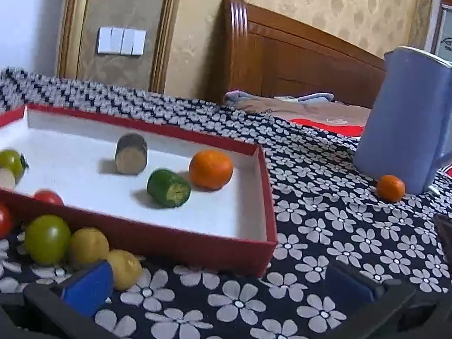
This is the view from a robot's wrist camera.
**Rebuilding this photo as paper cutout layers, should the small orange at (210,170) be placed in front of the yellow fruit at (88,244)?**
no

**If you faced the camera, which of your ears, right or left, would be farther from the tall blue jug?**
right

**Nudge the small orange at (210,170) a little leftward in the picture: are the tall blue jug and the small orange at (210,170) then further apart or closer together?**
further apart

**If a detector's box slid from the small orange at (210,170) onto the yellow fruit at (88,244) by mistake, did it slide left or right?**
left

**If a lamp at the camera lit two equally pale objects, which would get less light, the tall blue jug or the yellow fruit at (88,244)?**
the tall blue jug

